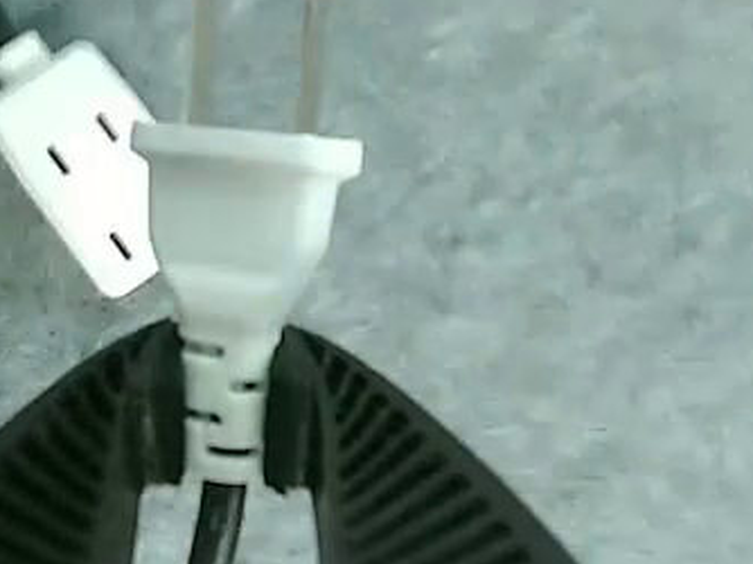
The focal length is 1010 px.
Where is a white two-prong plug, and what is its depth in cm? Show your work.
Location: (244, 201)
Opposite edges: (156, 250), (331, 221)
Size in the image = √((331 − 156)² + (250 − 221)²) = 177 px
True size ≈ 2.1 cm
Depth = focal length × true size ÷ size in the image = 1010 × 2.1 ÷ 177 = 12.0 cm
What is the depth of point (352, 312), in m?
0.232
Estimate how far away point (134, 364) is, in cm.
11.6
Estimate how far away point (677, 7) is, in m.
0.251
